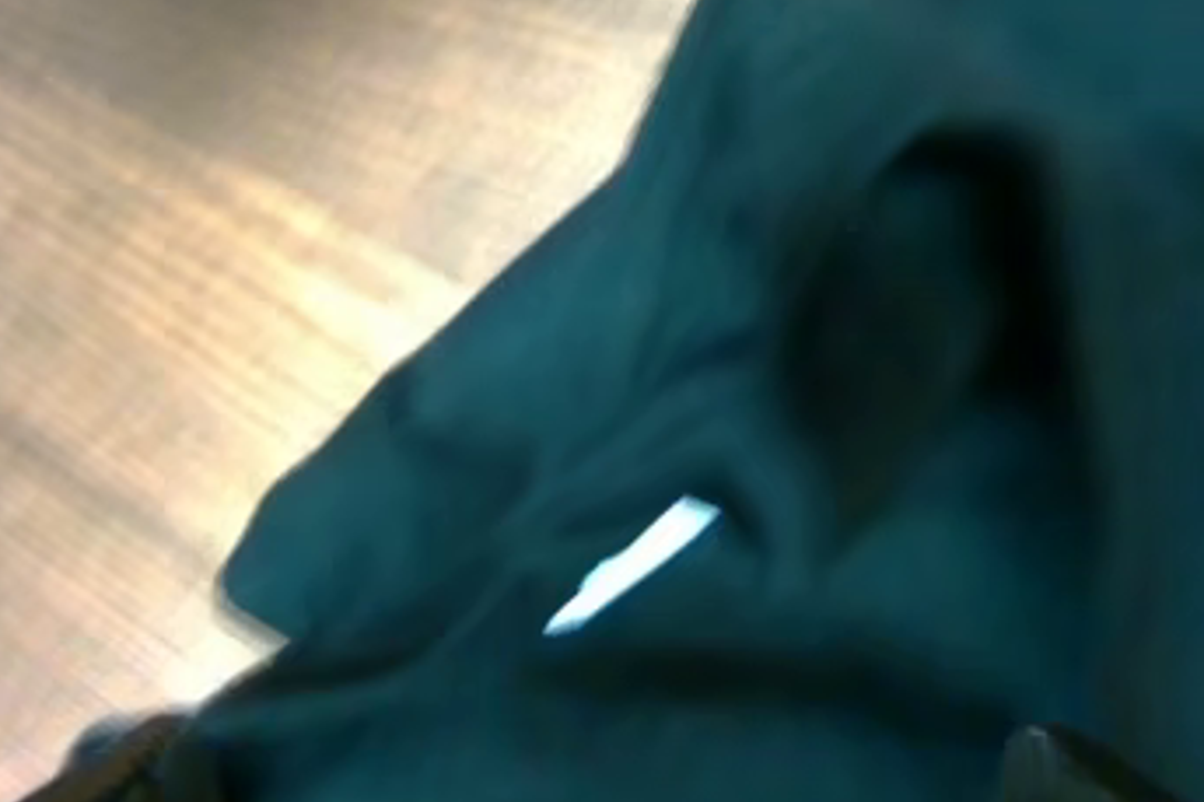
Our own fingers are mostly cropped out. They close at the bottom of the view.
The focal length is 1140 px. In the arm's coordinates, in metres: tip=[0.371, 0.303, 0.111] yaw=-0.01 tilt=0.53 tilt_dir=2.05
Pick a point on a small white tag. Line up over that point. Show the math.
Small white tag: at (694, 513)
Spot straight below the gripper: (774, 584)
Error right in the image ≈ -0.015 m
Error up in the image ≈ 0.012 m
Image right, in the arm's axes = (cos(yaw), sin(yaw)) = (cos(-0.01), sin(-0.01)) = (1.000, -0.010)
Image up, in the arm's axes = (-sin(yaw), cos(yaw)) = (0.010, 1.000)
Move = error right × image right + error up × image up = -0.015 × (1.000, -0.010) + 0.012 × (0.010, 1.000) = (-0.015, 0.012) m
Goal = tip + move = (0.371, 0.303) + (-0.015, 0.012) = (0.356, 0.315) m
Length of the move = √((-0.015)² + 0.012²) = 0.019 m
Already lined up (within 0.02 m)? 0.019 < 0.02, so yes
